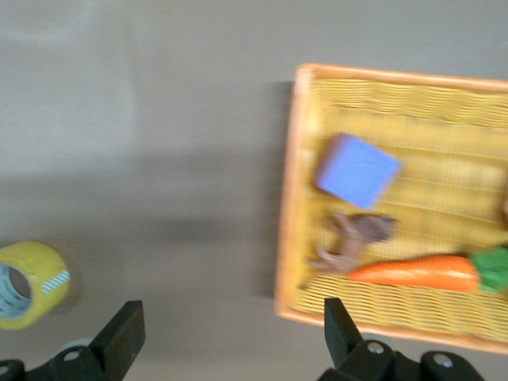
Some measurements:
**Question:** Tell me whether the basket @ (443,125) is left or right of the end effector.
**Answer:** Right.

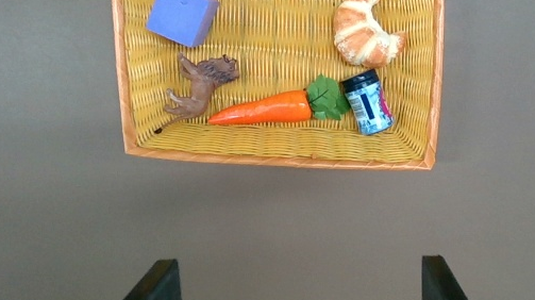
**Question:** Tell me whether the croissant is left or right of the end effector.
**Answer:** Right.

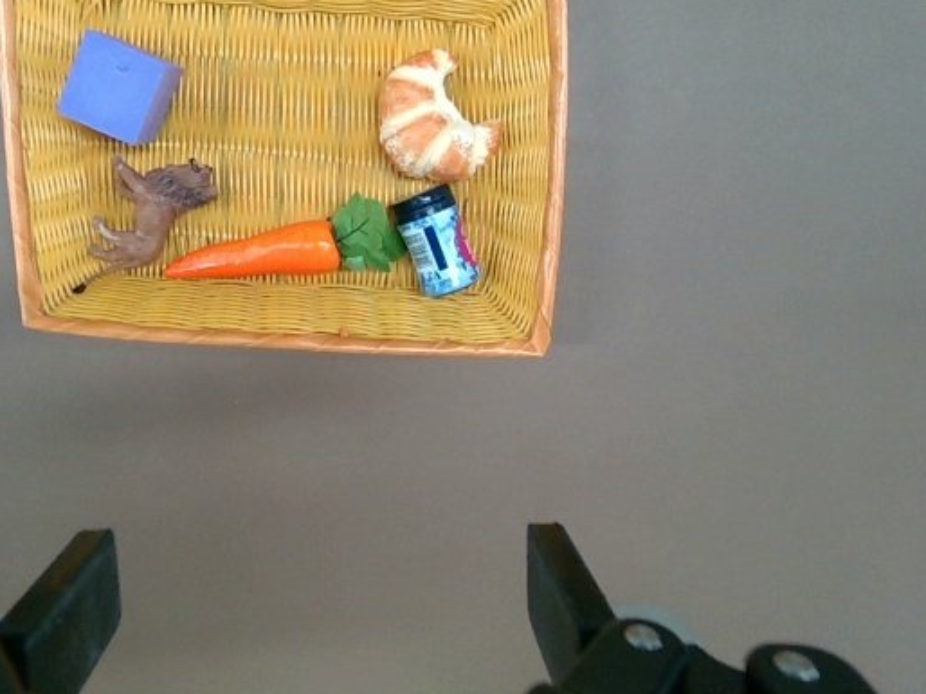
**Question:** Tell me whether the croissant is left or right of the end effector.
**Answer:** Right.

